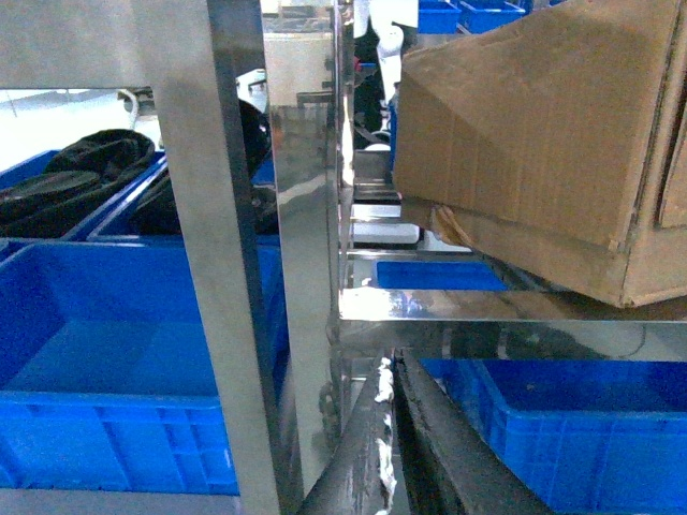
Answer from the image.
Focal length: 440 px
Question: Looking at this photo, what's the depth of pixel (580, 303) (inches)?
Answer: 12.5 in

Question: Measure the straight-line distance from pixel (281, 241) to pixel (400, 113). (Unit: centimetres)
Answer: 29.6 cm

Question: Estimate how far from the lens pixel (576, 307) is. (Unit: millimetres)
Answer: 312 mm

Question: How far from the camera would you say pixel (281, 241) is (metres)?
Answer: 0.278 m

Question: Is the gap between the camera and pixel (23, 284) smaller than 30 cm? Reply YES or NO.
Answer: NO

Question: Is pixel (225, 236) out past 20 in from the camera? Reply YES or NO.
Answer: NO

